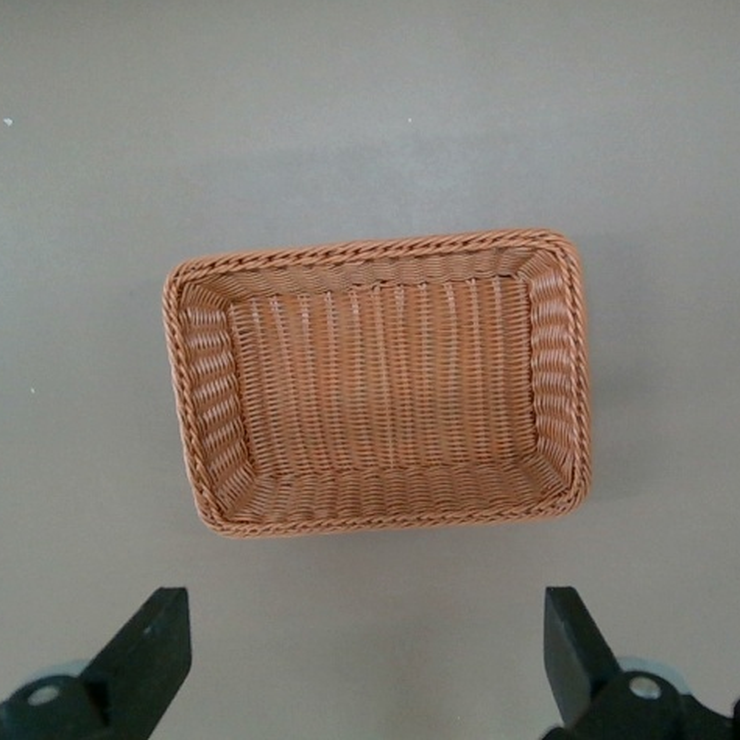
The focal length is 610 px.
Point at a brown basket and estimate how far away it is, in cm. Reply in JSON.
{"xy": [368, 385], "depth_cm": 55.9}
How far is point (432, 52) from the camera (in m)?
0.510
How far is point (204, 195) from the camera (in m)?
0.537
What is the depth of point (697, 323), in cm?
54.3
